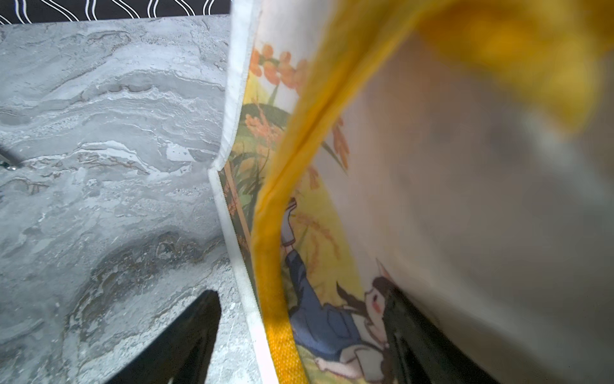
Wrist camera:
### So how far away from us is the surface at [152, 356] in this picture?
about 6.1 centimetres

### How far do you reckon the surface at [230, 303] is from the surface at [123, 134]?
about 21.6 centimetres

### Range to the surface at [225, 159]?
about 23.4 centimetres

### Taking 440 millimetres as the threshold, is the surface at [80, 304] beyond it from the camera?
no

